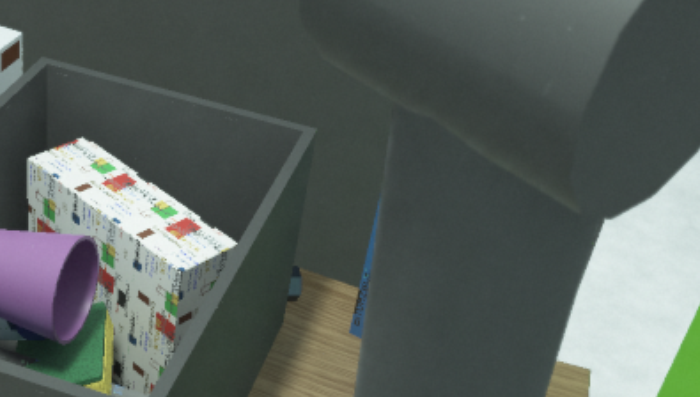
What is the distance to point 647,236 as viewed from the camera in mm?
2679

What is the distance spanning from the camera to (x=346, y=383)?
3.387 feet

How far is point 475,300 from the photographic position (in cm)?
31.9

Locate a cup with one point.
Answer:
(29,279)

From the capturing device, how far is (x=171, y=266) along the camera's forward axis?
33.83 inches

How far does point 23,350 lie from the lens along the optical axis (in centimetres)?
86.9

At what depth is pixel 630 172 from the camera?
0.28m
